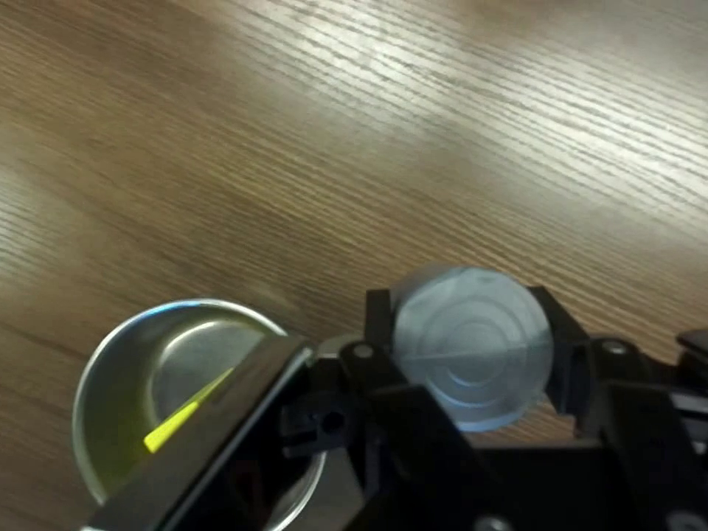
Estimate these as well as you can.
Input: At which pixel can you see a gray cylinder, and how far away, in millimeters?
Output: (472, 346), 144mm
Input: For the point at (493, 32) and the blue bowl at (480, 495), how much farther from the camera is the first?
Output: blue bowl not visible
